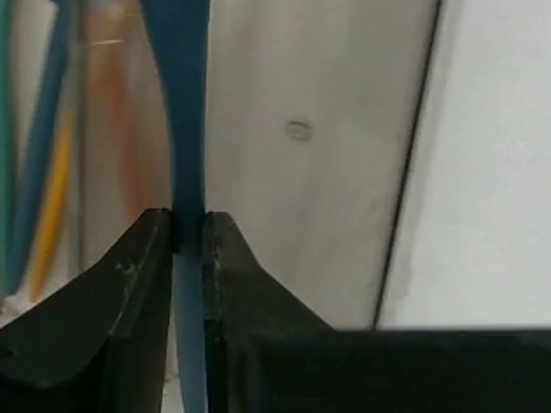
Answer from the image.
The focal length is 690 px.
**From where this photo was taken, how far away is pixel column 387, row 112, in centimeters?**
approximately 19 cm

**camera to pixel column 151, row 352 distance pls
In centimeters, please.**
approximately 12 cm

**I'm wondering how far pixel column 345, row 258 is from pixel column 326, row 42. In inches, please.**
approximately 3 in

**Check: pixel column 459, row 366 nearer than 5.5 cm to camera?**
yep

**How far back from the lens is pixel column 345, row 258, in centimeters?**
approximately 22 cm

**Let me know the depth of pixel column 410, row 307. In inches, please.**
approximately 8 in

